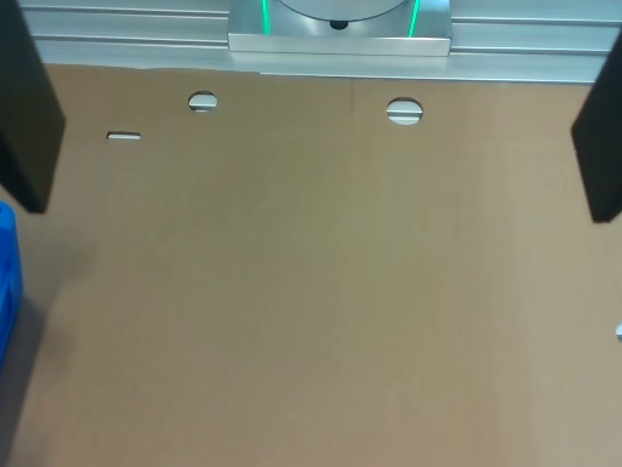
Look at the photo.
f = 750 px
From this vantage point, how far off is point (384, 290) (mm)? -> Roughly 534 mm.
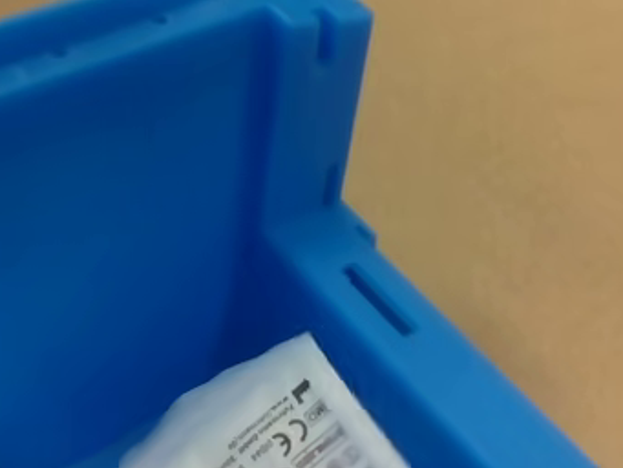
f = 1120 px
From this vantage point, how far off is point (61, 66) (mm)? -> Roughly 184 mm.
